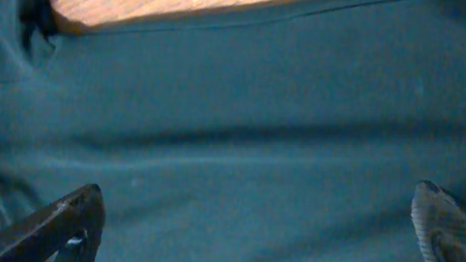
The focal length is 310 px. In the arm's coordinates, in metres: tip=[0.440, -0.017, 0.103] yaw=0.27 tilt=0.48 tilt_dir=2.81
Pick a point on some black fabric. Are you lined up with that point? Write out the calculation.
Black fabric: pixel (256, 124)
Going straight down, the gripper lands at: (327, 122)
Error right in the image ≈ -0.048 m
Error up in the image ≈ -0.005 m
Image right, in the arm's axes = (cos(yaw), sin(yaw)) = (cos(0.27), sin(0.27)) = (0.964, 0.267)
Image up, in the arm's axes = (-sin(yaw), cos(yaw)) = (-0.267, 0.964)
Move = error right × image right + error up × image up = -0.048 × (0.964, 0.267) + (-0.005) × (-0.267, 0.964) = (-0.045, -0.018) m
New position = tip + move = (0.440, -0.017) + (-0.045, -0.018) = (0.395, -0.035) m
Distance to move = √((-0.045)² + (-0.018)²) = 0.048 m
Lined up (within 0.02 m)? 0.048 ≥ 0.02, so no
